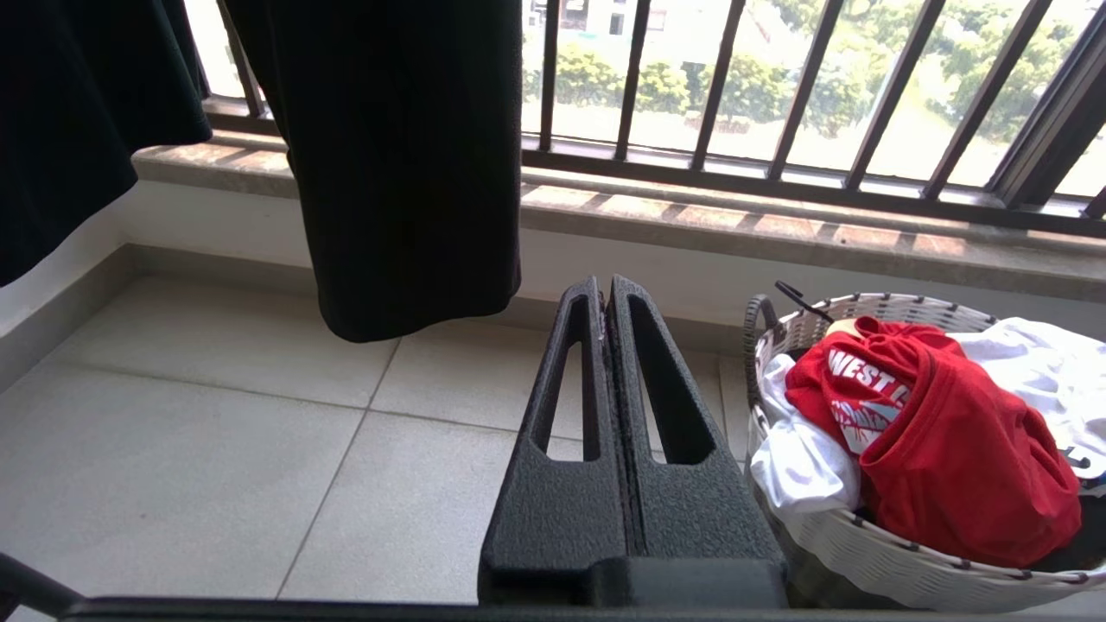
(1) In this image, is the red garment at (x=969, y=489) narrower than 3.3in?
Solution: Nope.
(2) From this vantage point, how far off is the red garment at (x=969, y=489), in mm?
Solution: 441mm.
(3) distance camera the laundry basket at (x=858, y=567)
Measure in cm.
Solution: 52cm.
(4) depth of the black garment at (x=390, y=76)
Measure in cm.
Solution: 28cm.
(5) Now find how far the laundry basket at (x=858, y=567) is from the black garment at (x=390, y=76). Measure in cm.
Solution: 56cm.
